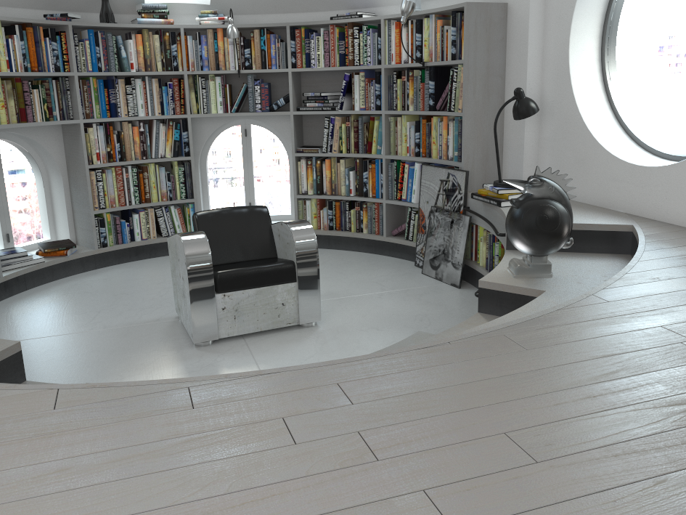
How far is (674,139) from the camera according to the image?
21.1 metres

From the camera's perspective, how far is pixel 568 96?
14.2 ft

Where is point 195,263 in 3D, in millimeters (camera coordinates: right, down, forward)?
(-855, 33, 3735)

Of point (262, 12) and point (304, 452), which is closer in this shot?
point (304, 452)

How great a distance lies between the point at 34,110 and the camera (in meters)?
5.08

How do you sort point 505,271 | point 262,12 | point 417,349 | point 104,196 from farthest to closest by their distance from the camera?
point 262,12, point 104,196, point 505,271, point 417,349

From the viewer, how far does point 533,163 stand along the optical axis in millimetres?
4709

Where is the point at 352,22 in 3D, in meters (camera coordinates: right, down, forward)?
(0.08, -2.02, 5.48)

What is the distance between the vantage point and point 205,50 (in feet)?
18.7

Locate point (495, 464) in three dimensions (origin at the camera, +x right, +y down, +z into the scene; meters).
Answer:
(0.33, 0.45, 1.40)

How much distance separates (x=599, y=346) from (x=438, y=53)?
11.4 feet

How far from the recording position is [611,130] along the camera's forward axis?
166 inches

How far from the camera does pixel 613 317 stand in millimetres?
2229

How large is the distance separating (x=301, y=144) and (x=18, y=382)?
397cm

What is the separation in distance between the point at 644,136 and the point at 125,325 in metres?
18.3

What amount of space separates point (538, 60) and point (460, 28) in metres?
0.62

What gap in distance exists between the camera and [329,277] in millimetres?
5184

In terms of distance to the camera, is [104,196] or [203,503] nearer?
[203,503]

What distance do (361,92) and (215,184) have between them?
25341 millimetres

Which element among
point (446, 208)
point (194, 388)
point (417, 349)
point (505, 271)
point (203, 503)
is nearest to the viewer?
point (203, 503)

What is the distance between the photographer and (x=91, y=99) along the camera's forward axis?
213 inches

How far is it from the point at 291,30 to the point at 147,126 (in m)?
1.55

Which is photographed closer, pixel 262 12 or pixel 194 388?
pixel 194 388
